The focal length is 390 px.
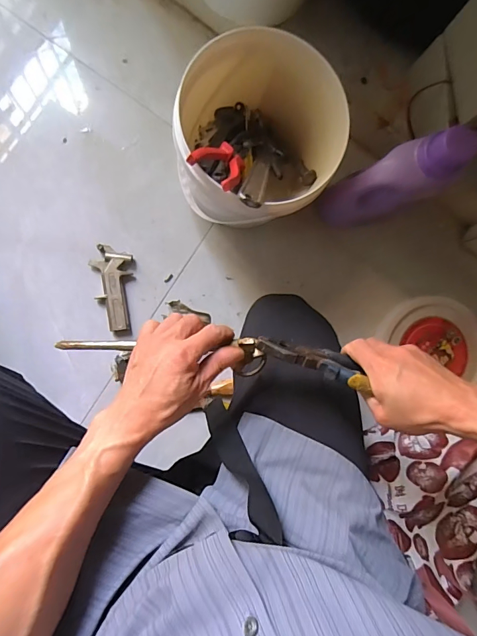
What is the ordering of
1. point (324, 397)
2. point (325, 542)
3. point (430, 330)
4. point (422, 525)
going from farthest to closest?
point (430, 330)
point (422, 525)
point (324, 397)
point (325, 542)

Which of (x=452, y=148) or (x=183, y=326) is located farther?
(x=452, y=148)

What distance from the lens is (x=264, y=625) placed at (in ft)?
0.801

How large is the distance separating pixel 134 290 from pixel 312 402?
36.9cm

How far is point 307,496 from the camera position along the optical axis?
16.10 inches

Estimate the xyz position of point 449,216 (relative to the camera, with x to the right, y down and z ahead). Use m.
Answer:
(0.386, -0.186, 0.714)

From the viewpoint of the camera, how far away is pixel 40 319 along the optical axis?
2.146 ft

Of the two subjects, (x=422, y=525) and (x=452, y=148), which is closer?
(x=452, y=148)

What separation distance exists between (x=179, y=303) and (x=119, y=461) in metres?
0.367

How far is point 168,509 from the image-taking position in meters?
0.391

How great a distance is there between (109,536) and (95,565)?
0.026m

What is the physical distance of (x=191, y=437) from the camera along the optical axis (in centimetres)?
70.0

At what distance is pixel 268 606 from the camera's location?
0.252m

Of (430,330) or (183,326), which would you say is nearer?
(183,326)

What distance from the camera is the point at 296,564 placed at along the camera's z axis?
0.265 m

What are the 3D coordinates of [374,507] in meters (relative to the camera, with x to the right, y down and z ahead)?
(0.146, 0.204, 0.419)

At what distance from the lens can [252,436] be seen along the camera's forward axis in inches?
18.19

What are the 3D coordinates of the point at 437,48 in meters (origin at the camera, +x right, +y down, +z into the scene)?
(0.300, -0.407, 0.589)

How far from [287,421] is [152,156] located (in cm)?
50.6

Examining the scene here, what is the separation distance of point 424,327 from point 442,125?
34.3 centimetres

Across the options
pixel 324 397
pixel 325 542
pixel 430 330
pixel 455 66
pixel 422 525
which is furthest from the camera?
pixel 430 330

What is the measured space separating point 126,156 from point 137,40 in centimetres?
20.5

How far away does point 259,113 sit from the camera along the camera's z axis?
661mm
